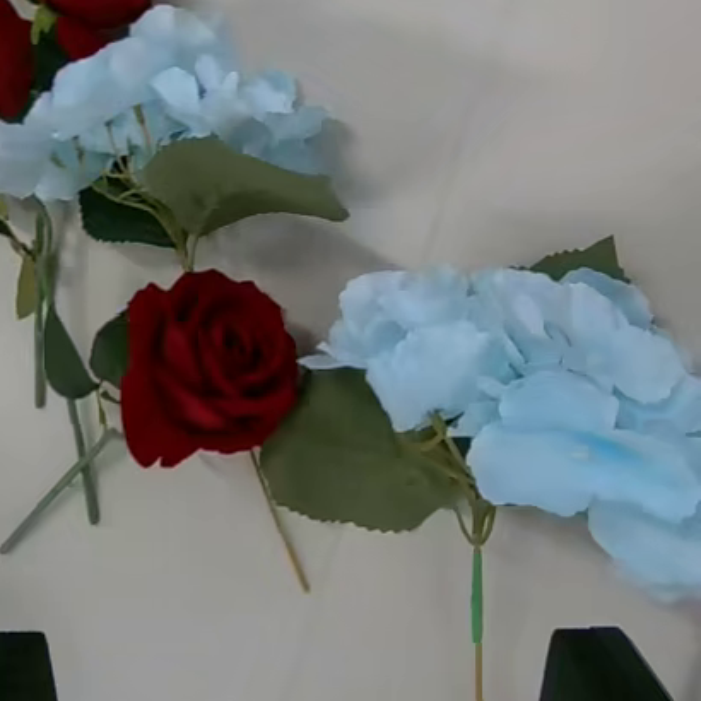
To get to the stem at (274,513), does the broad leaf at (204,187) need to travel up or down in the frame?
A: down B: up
A
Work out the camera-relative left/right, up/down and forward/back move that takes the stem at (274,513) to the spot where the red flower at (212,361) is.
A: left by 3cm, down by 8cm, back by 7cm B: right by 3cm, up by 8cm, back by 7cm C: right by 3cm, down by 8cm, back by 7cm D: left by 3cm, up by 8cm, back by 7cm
D
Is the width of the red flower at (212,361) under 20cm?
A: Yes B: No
A
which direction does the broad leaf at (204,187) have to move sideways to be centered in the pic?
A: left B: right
B
